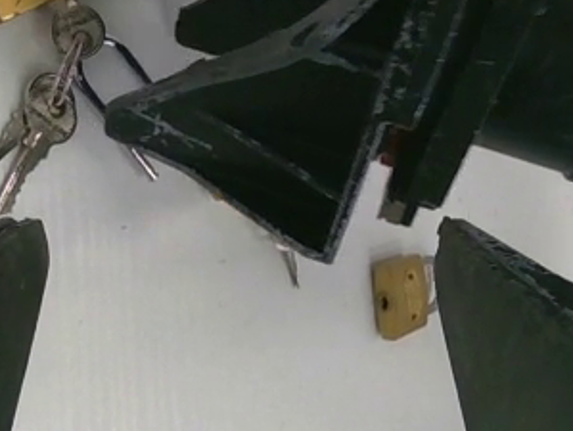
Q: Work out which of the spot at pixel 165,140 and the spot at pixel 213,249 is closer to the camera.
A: The spot at pixel 165,140.
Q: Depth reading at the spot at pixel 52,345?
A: Approx. 9.2 in.
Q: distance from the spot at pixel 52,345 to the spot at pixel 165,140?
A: Approx. 3.0 in.
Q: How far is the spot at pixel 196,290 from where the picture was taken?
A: Approx. 11.1 in.
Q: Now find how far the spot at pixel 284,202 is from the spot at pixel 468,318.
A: Approx. 3.5 in.
